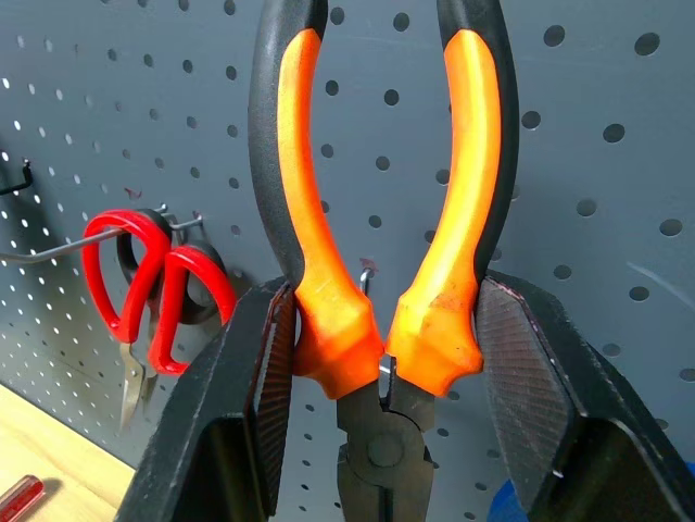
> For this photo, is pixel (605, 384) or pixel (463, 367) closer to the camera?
Pixel (605, 384).
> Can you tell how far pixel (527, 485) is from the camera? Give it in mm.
Around 71 millimetres.
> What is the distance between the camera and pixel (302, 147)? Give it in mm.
Around 83 millimetres.
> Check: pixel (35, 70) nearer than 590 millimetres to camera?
Yes.
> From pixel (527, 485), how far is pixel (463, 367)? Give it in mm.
Around 24 millimetres.
